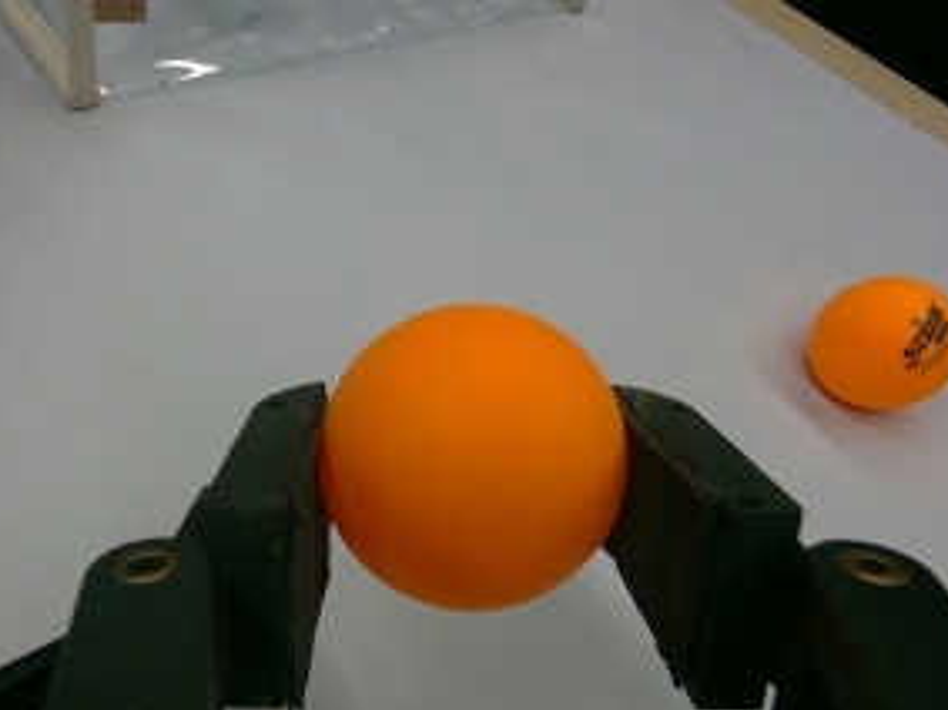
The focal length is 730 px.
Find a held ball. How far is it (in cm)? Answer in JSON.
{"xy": [470, 457], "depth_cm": 7.9}
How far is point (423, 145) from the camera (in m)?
0.269
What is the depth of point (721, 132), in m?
0.312
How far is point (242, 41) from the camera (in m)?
0.291
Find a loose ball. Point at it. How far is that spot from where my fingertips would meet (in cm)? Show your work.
Where the fingertips would meet: pixel (464, 442), depth ≈ 11.2 cm
Loose ball: pixel (889, 343), depth ≈ 20.3 cm
Forward = object depth - fingertip depth = 20.3 - 11.2 = 9.1 cm
Right of the fingertips ≈ 12.6 cm
Down from the fingertips ≈ -2.2 cm
Straight-line distance = √(forward² + right² + down²) = √(9.1² + 12.6² + (-2.2)²) = 15.7 cm
